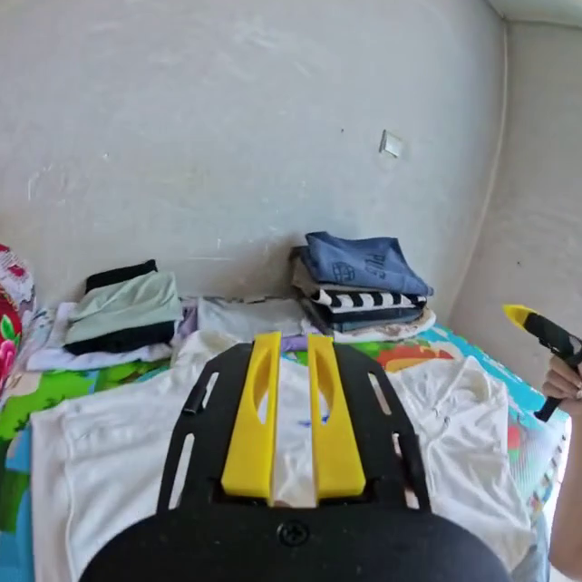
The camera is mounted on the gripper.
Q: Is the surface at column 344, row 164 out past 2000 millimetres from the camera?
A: nope
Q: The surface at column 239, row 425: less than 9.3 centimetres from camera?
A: yep
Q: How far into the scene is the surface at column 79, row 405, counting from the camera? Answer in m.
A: 0.359 metres.
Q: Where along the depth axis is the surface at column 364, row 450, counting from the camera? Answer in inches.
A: Looks like 2.4 inches.
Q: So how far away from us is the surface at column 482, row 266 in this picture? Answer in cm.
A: That's 154.3 centimetres.
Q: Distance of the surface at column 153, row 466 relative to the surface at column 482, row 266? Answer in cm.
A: The distance is about 208.0 centimetres.
